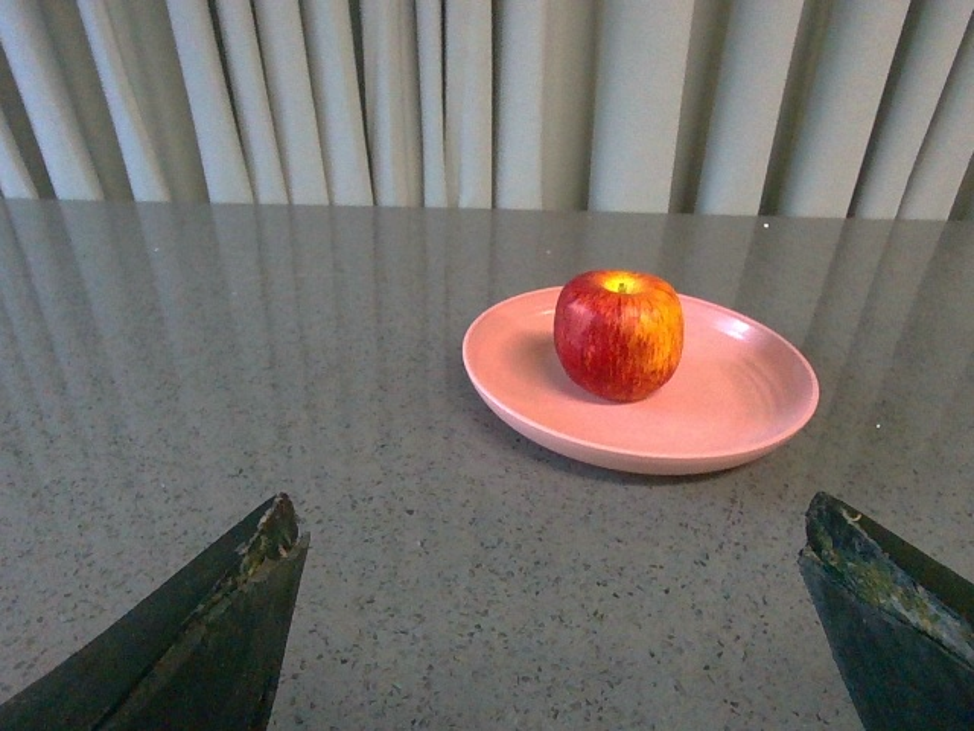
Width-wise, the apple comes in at 3 inches.
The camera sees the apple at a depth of 12 inches.
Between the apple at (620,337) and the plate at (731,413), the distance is 3 inches.
